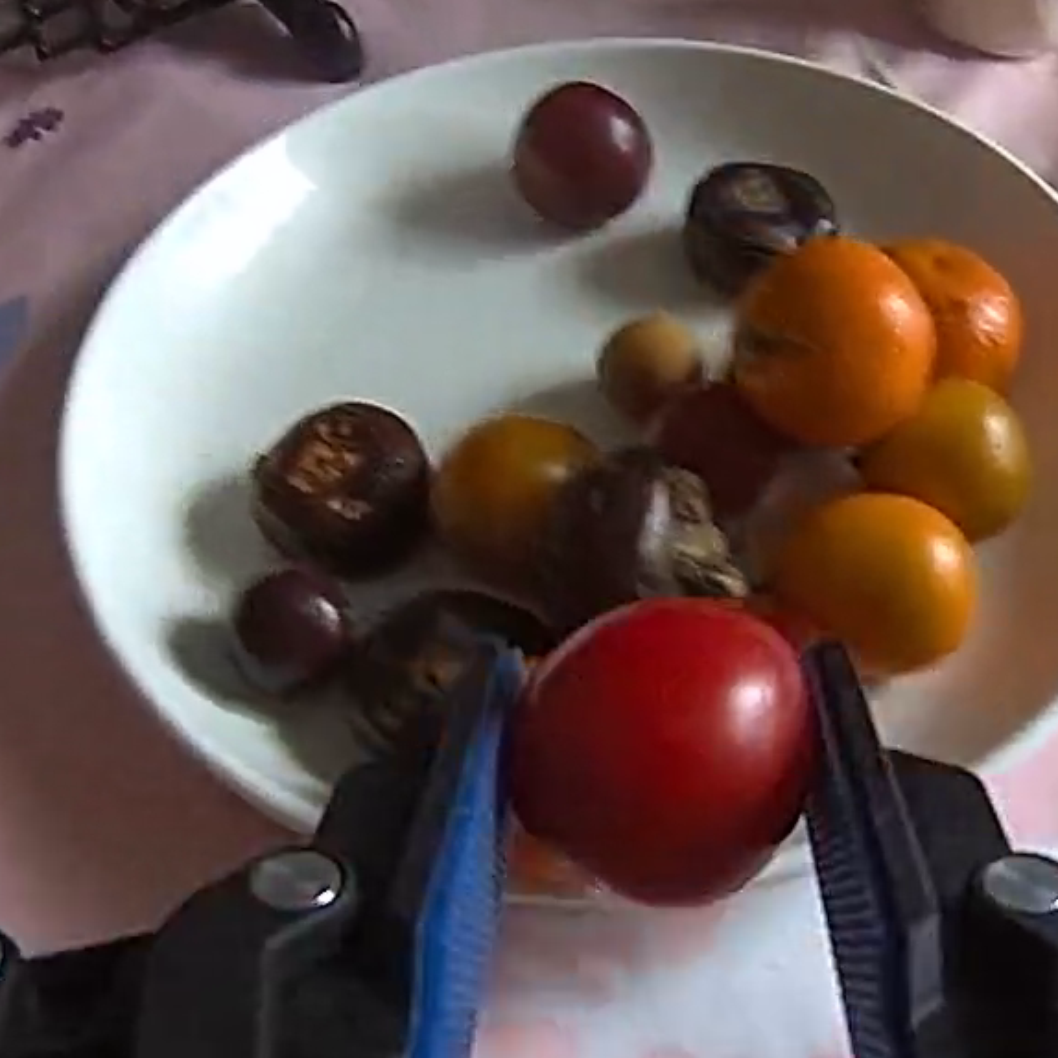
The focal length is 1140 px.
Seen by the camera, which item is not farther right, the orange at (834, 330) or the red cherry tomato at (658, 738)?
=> the red cherry tomato
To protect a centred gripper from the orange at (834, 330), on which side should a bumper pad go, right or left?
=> right
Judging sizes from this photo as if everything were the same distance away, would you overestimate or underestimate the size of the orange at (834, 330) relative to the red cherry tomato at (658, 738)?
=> underestimate
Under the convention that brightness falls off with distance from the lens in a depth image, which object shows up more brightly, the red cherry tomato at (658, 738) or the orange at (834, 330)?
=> the red cherry tomato
